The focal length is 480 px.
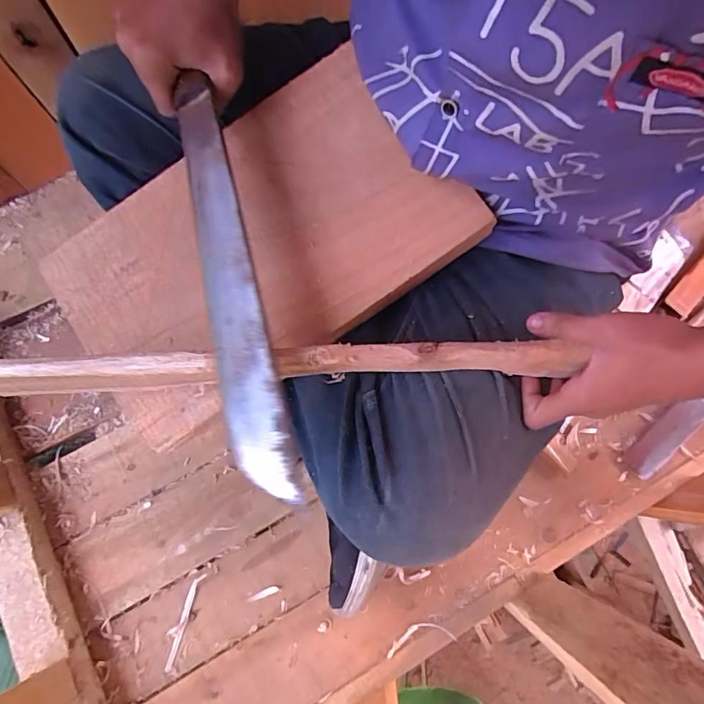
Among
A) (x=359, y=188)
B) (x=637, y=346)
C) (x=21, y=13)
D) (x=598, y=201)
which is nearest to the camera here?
(x=637, y=346)

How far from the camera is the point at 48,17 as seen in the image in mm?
478

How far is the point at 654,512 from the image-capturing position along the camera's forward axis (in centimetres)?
52.5

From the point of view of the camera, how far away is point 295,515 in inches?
20.34

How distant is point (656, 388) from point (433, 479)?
0.527ft

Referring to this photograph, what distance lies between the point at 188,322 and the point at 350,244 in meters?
0.145

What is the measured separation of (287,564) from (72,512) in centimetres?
23.9

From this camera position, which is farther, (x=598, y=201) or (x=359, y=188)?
(x=359, y=188)

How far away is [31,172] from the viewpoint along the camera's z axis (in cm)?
61.1

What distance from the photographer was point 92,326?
0.393m

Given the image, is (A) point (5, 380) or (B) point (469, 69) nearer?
(B) point (469, 69)

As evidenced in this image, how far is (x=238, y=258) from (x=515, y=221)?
0.729 ft

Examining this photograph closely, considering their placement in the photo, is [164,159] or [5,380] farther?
[164,159]

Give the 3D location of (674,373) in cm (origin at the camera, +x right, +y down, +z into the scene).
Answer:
(20.7, 1.4, 30.1)

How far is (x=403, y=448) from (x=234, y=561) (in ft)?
0.950

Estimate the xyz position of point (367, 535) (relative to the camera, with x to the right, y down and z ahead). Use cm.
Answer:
(1.1, 12.8, 32.8)

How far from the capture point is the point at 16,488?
491 mm

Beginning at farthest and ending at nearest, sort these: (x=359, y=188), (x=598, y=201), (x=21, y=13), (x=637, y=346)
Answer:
(x=21, y=13) > (x=359, y=188) > (x=598, y=201) > (x=637, y=346)

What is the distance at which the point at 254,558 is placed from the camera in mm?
500

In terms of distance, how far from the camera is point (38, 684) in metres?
0.400

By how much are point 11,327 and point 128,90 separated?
332 millimetres

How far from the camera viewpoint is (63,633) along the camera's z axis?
1.486ft

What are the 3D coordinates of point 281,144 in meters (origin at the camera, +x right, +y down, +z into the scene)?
(-0.059, -0.174, 0.405)
